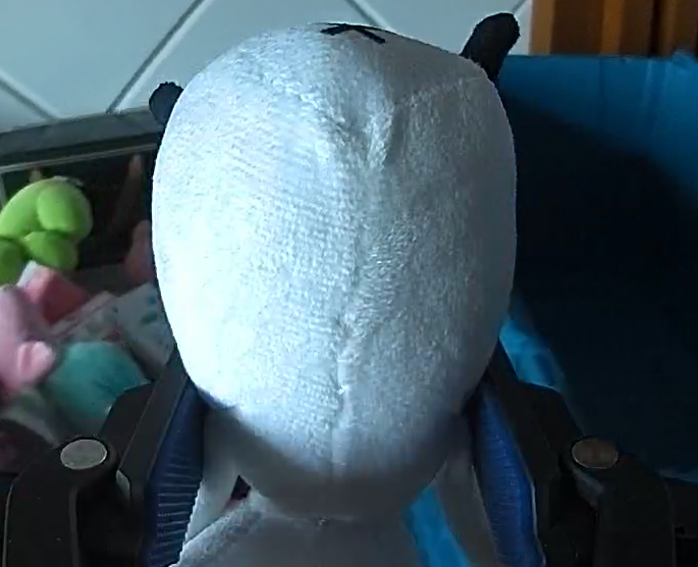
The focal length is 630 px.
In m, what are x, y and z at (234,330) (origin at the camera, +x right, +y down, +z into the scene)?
(-0.016, 0.007, 0.091)

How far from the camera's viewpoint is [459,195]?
89 mm

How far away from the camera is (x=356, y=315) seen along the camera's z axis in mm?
88

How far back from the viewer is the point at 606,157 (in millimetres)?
722

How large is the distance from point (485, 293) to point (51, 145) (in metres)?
0.779

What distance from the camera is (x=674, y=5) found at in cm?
93.7

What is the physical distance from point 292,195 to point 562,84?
0.673 meters

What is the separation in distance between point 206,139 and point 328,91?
19 millimetres

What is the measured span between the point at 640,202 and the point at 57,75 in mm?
816

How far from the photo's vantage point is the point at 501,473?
0.090 meters

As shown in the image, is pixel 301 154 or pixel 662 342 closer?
pixel 301 154

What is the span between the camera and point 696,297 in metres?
0.645

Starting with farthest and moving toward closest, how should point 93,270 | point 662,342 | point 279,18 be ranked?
point 279,18, point 93,270, point 662,342

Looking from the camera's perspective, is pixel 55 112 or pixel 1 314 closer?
pixel 1 314

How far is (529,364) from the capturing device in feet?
0.772

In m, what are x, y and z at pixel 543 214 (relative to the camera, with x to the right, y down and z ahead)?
(0.242, -0.080, 0.752)

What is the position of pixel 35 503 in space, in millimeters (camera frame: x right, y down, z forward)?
(-39, 30, 71)

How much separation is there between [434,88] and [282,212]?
2.8 cm

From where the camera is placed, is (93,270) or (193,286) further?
(93,270)

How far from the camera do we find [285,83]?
8.5 centimetres

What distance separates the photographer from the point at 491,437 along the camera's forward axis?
9.5cm

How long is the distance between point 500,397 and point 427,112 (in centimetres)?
4.6

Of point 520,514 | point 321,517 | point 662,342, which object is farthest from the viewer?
point 662,342
